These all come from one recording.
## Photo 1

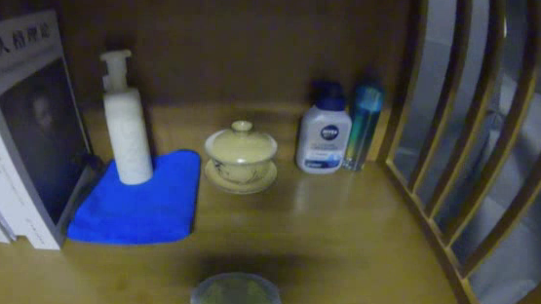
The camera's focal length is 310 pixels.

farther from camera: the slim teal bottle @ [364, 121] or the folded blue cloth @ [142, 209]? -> the slim teal bottle
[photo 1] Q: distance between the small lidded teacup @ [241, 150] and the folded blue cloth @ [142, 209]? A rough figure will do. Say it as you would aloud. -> thirteen centimetres
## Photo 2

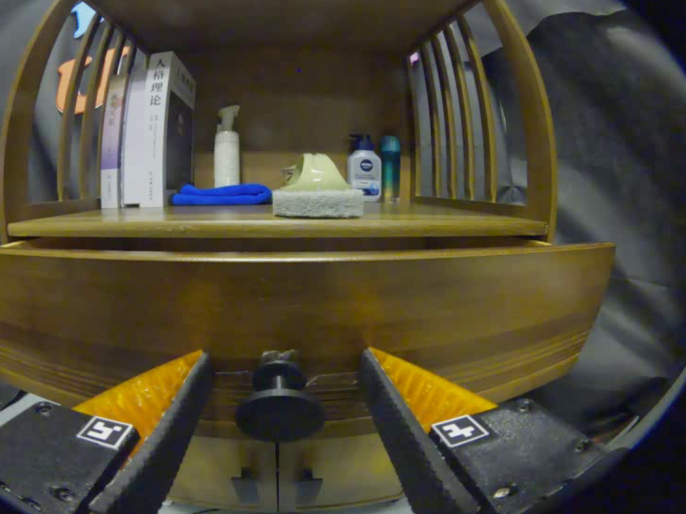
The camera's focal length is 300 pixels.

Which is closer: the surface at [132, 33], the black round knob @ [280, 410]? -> the black round knob @ [280, 410]
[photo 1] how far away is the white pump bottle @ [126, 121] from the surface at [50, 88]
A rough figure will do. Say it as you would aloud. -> ten centimetres
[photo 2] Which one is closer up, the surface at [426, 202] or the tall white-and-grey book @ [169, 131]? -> the tall white-and-grey book @ [169, 131]
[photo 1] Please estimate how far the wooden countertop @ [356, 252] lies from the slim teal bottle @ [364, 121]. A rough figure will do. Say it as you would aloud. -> nineteen centimetres
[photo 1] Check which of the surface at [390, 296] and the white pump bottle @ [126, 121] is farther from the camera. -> the white pump bottle @ [126, 121]
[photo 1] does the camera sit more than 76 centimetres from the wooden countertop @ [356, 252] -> no
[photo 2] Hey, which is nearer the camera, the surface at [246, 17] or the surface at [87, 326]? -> the surface at [87, 326]
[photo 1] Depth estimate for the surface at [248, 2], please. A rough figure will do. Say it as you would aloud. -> thirty-one centimetres
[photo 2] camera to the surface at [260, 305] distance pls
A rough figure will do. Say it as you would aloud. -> fourteen centimetres
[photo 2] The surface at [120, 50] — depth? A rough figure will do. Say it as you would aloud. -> twenty-six centimetres
